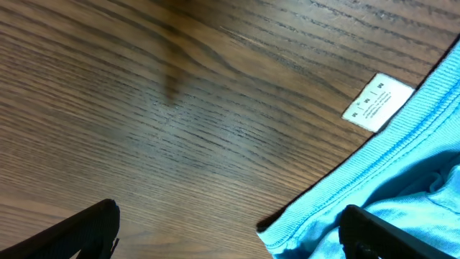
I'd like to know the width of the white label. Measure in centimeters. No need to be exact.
It measures about 3 cm.

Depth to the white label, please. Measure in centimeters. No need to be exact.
Close to 11 cm.

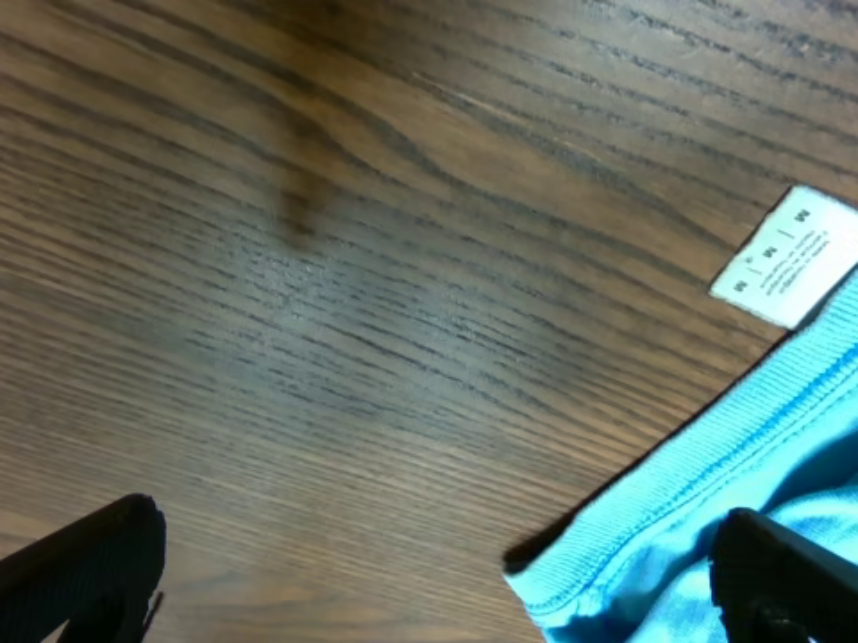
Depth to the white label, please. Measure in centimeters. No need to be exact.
Close to 12 cm.

